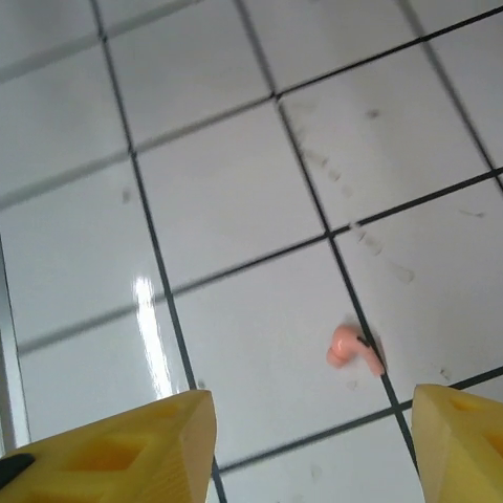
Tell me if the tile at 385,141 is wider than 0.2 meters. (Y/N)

N

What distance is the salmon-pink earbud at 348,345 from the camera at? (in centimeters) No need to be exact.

21 centimeters

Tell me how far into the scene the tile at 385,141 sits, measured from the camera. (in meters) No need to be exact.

0.25 meters

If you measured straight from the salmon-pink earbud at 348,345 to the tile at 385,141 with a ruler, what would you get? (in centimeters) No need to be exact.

12 centimeters

